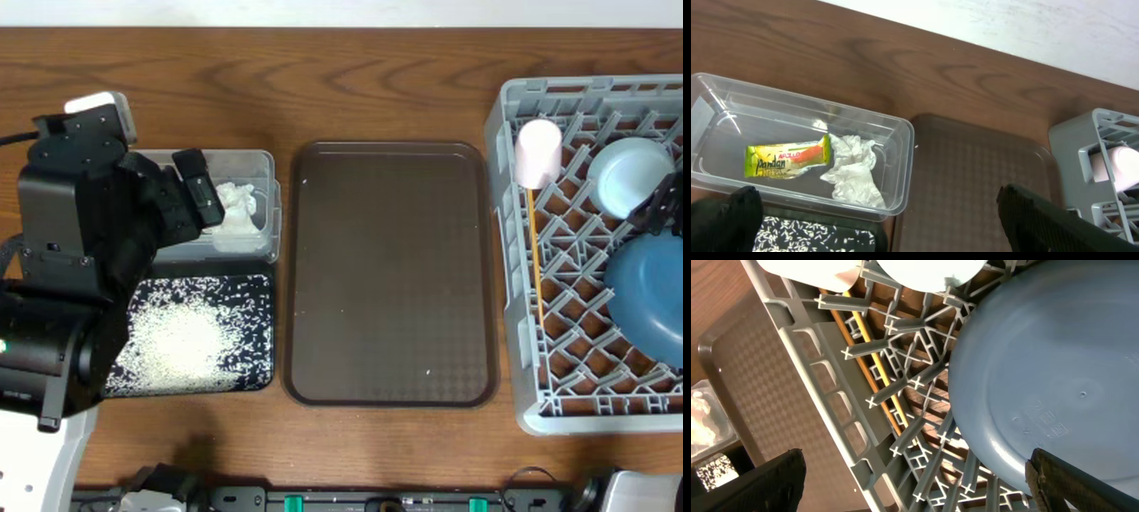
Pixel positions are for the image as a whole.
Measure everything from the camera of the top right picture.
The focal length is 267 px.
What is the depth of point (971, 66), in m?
0.60
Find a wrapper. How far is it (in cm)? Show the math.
Pixel: (788, 160)
Edges: (744, 166), (830, 153)
Size in pixels = √((830 - 744)² + (166 - 153)²) = 87 px
True size ≈ 13.1 cm
Distance from the camera = focal length × true size / size in pixels = 267 × 13.1 / 87 = 40.2 cm
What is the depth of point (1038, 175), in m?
0.51
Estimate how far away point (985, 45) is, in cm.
63.5
